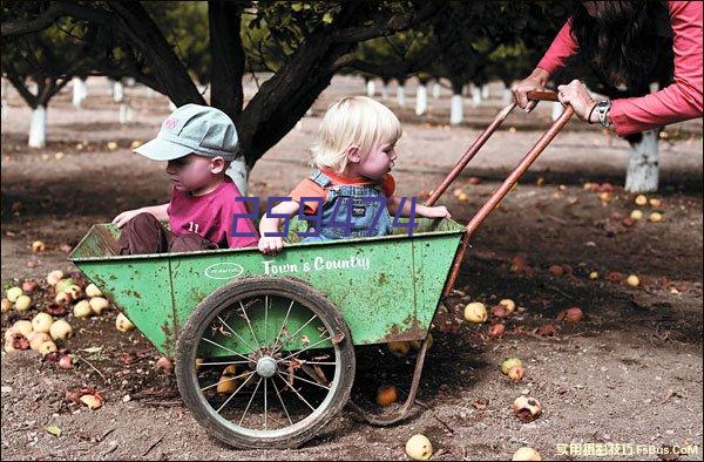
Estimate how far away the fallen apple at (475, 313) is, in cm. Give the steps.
Opposite edges: (463, 312), (487, 312)
True size ≈ 15.8 cm
Apparent size = 487 - 463 = 24 px
Focal length ≈ 870 px
Depth = focal length × true size / apparent size = 870 × 15.8 / 24 = 572.8 cm
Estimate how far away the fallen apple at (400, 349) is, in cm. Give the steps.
Opposite edges: (388, 347), (410, 347)
True size ≈ 12.7 cm
Apparent size = 410 - 388 = 22 px
Depth = focal length × true size / apparent size = 870 × 12.7 / 22 = 502.2 cm
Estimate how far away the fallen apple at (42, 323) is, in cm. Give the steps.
Opposite edges: (31, 322), (53, 322)
True size ≈ 13.4 cm
Apparent size = 53 - 31 = 22 px
Depth = focal length × true size / apparent size = 870 × 13.4 / 22 = 529.9 cm
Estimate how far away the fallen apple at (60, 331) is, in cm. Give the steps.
Opposite edges: (49, 329), (72, 329)
True size ≈ 14.2 cm
Apparent size = 72 - 49 = 23 px
Depth = focal length × true size / apparent size = 870 × 14.2 / 23 = 537.1 cm
